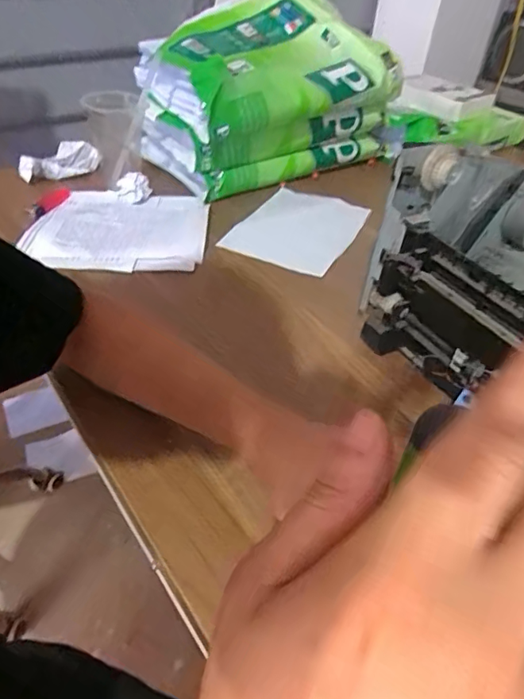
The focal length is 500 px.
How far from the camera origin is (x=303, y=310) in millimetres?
567

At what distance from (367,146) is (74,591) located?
3.321 ft

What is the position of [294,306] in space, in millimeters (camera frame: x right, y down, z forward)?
(36, -49, 566)

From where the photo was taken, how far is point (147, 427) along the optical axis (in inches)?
16.58

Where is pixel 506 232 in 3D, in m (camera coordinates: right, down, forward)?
(0.251, -0.120, 0.515)

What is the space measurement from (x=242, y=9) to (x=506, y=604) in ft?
2.665

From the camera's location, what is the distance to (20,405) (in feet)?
4.232

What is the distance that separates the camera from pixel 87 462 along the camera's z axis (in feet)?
4.278

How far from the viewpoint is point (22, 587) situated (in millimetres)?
1022

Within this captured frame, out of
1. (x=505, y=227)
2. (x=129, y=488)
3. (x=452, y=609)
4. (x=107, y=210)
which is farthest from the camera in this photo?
(x=107, y=210)

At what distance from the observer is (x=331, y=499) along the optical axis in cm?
14.0

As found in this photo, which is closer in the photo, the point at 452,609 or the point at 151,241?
the point at 452,609

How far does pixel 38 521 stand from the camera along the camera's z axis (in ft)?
3.593

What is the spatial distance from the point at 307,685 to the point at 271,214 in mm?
673

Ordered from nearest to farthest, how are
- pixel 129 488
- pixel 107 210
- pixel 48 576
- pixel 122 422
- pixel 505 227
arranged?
pixel 129 488, pixel 122 422, pixel 505 227, pixel 107 210, pixel 48 576

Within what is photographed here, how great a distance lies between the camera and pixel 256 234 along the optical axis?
2.334 feet

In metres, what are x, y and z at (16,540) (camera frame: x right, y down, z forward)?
(-0.524, 0.407, 1.072)

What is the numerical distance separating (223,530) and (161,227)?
427mm

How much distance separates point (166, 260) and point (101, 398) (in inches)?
8.88

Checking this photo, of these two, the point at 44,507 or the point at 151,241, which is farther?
the point at 44,507

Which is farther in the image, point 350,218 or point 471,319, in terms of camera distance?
point 350,218

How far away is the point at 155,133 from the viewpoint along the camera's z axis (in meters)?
0.764

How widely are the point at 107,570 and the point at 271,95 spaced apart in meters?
0.942
